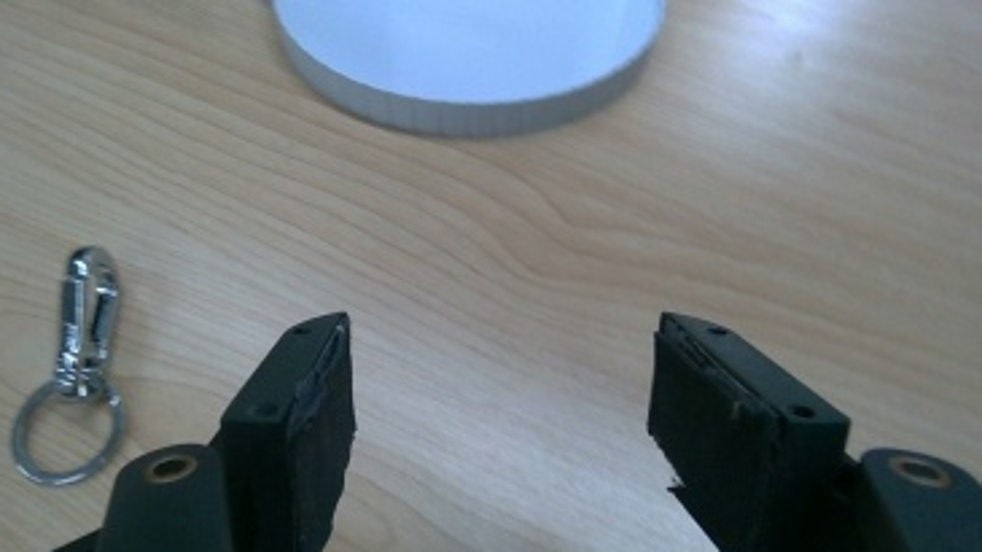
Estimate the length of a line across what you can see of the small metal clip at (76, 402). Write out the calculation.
True size: about 6.1 cm
Endpoints: (48, 483), (118, 282)
Size in the image = sqrt((118 - 48)^2 + (483 - 282)^2) = 213 px
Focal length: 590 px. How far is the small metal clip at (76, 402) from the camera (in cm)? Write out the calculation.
Distance from the camera = focal length * true size / size in the image = 590 * 6.1 / 213 = 16.9 cm
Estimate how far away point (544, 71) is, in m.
0.222
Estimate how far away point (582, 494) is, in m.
0.156
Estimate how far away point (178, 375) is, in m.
0.170
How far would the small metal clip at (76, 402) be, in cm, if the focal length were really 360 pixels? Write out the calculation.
Distance from the camera = focal length * true size / size in the image = 360 * 6.1 / 213 = 10.3 cm
